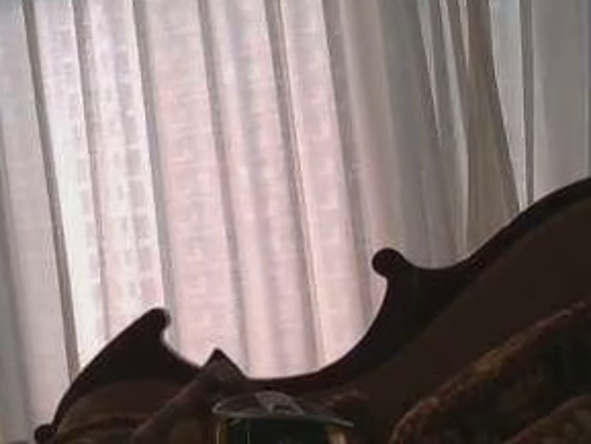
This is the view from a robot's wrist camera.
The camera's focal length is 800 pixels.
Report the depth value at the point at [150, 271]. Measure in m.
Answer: 2.522 metres
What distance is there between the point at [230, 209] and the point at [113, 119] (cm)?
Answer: 48.2 centimetres
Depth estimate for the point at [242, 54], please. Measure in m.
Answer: 2.498 metres
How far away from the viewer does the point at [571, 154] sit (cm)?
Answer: 232.0 centimetres
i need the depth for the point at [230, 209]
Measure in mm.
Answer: 2483 millimetres
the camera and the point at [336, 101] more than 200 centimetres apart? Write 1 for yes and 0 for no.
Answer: 1
